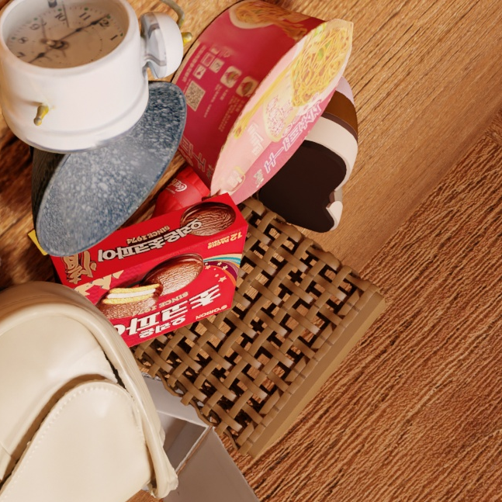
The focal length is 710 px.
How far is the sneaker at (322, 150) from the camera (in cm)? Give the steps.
Opposite edges: (350, 85), (262, 204)
True span across the view ≈ 18.3 cm
Span in pixels = √((350 − 262)² + (204 − 85)²) = 148 px
Distance from the camera = focal length × true span / span in pixels = 710 × 18.3 / 148 = 87.8 cm
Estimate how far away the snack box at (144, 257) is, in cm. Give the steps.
Opposite edges: (63, 284), (242, 215)
True span across the view ≈ 16.4 cm
Span in pixels = √((242 − 63)² + (284 − 215)²) = 192 px
Distance from the camera = focal length × true span / span in pixels = 710 × 16.4 / 192 = 60.6 cm
